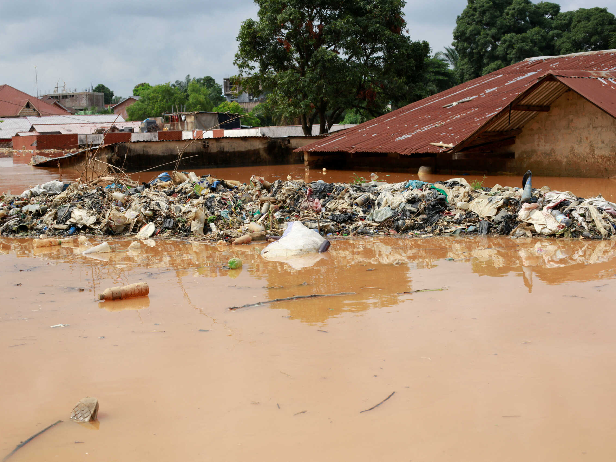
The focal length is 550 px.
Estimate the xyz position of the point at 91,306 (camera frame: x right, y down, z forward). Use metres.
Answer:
(-1.72, 0.60, 4.35)

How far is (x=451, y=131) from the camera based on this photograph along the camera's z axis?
46.0 ft

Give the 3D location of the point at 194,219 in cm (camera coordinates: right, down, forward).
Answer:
(-160, -16, 770)

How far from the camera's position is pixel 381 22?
73.9ft

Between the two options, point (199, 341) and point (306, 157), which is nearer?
point (199, 341)

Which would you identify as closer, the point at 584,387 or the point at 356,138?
the point at 584,387

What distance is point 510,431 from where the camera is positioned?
2.40 metres

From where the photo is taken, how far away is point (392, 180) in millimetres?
14069

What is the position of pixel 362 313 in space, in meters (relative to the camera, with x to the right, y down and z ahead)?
(0.40, 0.61, 4.02)

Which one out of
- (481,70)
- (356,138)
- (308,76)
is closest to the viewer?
(356,138)

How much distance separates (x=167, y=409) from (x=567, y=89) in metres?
13.0

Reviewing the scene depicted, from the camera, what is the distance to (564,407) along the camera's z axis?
2579 mm

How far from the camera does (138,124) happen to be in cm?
4766

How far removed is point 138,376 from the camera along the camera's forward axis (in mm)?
3018

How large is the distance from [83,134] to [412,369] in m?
45.6

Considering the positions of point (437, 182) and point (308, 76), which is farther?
point (308, 76)

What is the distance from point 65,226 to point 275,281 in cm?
455

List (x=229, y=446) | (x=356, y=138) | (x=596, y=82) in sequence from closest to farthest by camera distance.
1. (x=229, y=446)
2. (x=596, y=82)
3. (x=356, y=138)

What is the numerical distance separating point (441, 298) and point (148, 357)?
2.30m

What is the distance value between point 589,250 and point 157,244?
5248 millimetres

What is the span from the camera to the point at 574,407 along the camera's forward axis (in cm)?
257

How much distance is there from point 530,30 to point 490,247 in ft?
102

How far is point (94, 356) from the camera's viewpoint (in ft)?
10.8
